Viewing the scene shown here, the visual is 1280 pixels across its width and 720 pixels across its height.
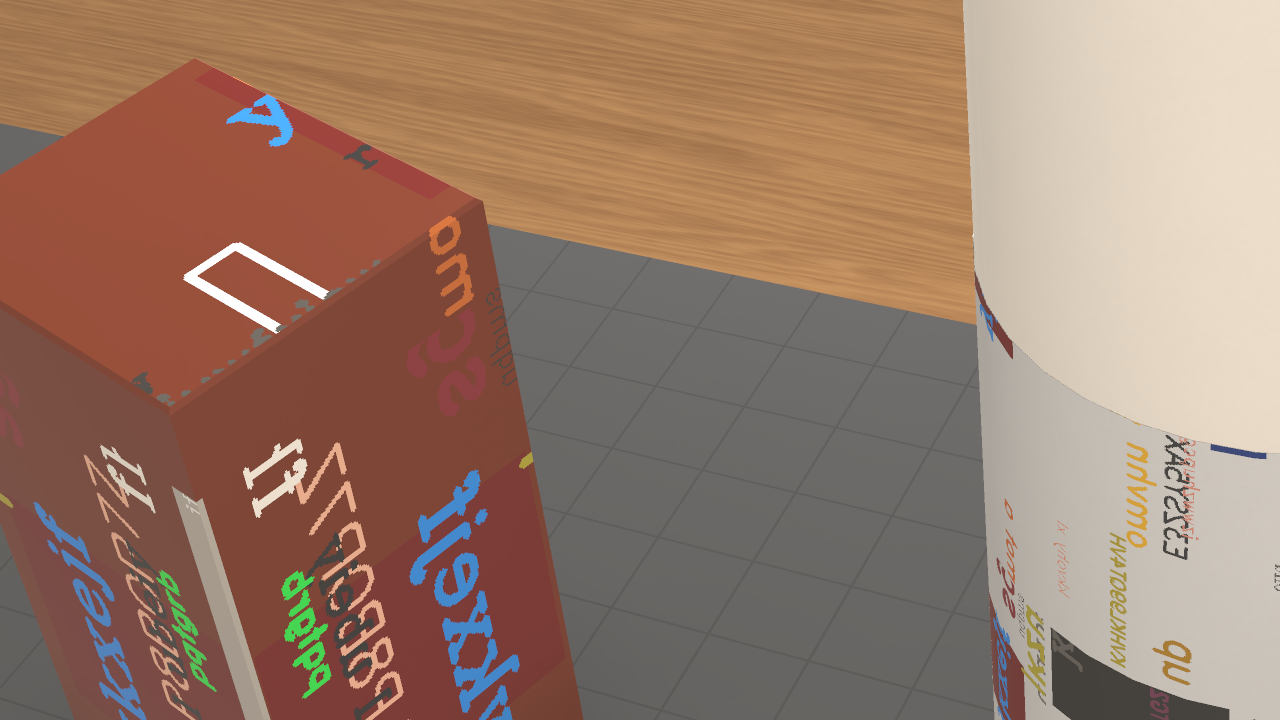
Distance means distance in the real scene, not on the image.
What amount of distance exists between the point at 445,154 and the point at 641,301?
121.4 centimetres

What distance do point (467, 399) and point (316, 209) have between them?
0.135ft

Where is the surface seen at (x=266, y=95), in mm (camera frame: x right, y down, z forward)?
(-64, -45, 444)

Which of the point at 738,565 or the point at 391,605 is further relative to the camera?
the point at 738,565

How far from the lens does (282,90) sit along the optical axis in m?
1.890

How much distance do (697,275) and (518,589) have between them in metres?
0.163

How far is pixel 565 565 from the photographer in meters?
0.537

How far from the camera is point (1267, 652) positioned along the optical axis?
0.335 metres

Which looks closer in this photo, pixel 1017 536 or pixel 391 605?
pixel 1017 536

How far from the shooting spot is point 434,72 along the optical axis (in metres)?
1.884

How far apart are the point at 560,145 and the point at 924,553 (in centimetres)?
128.5

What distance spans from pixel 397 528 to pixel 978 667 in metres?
0.132

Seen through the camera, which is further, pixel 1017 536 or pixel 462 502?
pixel 462 502

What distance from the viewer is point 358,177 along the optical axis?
422 millimetres

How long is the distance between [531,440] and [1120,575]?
24.6cm

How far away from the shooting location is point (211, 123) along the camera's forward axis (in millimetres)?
439

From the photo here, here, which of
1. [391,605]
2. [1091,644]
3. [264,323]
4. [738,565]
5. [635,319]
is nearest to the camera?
[1091,644]

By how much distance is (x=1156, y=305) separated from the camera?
307 millimetres

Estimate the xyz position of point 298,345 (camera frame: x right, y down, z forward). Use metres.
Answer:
(-0.052, -0.002, 0.396)

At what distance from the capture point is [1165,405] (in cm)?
31.6

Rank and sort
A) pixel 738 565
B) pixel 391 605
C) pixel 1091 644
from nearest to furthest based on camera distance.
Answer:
pixel 1091 644
pixel 391 605
pixel 738 565

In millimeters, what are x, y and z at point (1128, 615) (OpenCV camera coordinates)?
(65, 34, 343)

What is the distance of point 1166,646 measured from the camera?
342 millimetres
